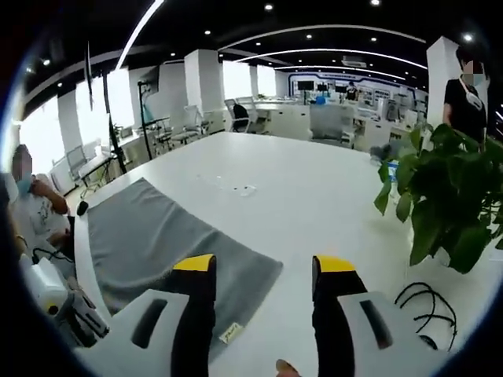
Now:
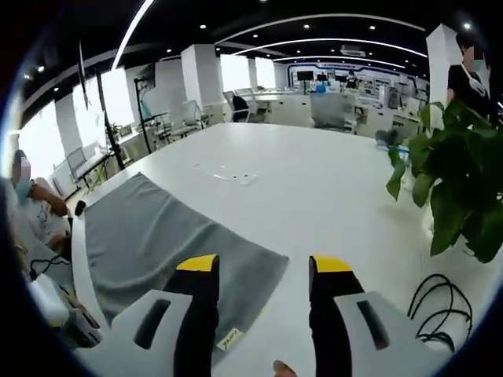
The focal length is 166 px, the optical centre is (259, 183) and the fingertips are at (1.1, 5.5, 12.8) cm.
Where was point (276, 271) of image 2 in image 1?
[272, 275]
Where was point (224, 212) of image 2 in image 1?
[225, 221]
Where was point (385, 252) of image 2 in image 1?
[369, 261]
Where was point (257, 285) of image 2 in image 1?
[255, 287]
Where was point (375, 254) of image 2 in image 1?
[359, 262]
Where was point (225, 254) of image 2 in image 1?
[226, 260]
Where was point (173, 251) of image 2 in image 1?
[178, 256]
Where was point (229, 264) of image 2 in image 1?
[230, 268]
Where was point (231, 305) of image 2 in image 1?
[232, 304]
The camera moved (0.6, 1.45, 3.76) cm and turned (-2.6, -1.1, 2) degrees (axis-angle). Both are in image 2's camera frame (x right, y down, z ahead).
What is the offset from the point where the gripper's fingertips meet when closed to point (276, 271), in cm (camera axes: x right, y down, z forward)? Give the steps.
Match in image 1: (272, 275)
Lens distortion: too large to triangulate
Depth by eye ≈ 23.2 cm
Right of the camera ≈ 2.6 cm
Down from the camera ≈ 13.7 cm
From the fingertips = (right, down, depth) - fingertips = (2.6, 13.7, 23.2) - (1.1, 5.5, 12.8) = (1.5, 8.2, 10.4) cm
If I closed now, would that point be between the fingertips? no
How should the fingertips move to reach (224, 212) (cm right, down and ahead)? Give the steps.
Match in image 1: (225, 221)
Lens distortion: small
Corrected for the turn = (225, 221) rotated by (2.6, 1.1, -2) degrees = (230, 214)
Parallax in x = 230 - 224 = 6 px, too small to triangulate
Depth by eye ≈ 36.0 cm
Right of the camera ≈ -7.9 cm
Down from the camera ≈ 6.5 cm
From the fingertips = (right, down, depth) - fingertips = (-7.9, 6.5, 36.0) - (1.1, 5.5, 12.8) = (-9.0, 1.0, 23.2) cm
If I closed now, would that point be between the fingertips? no
